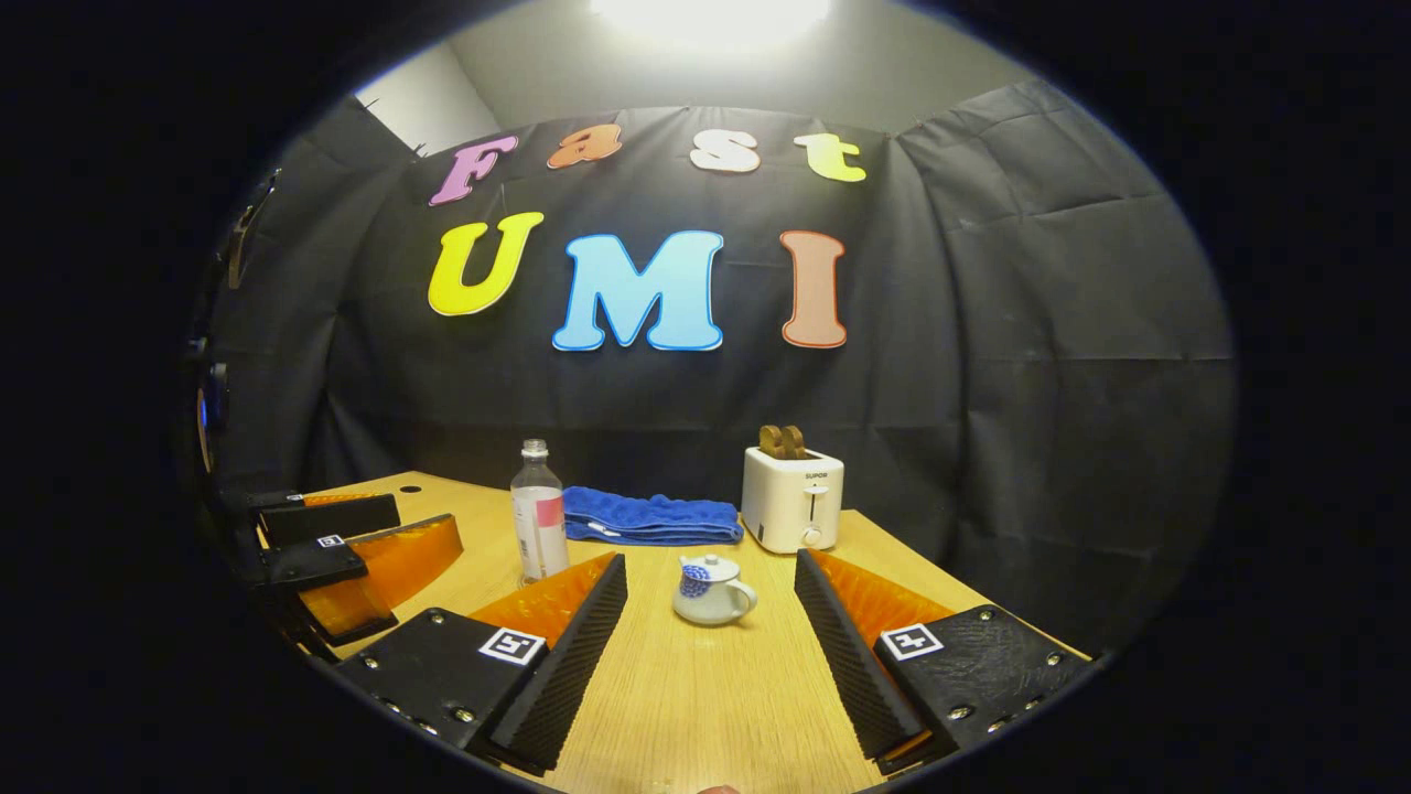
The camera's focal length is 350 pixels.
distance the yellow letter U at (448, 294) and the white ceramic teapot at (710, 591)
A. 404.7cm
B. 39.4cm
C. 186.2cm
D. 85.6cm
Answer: D
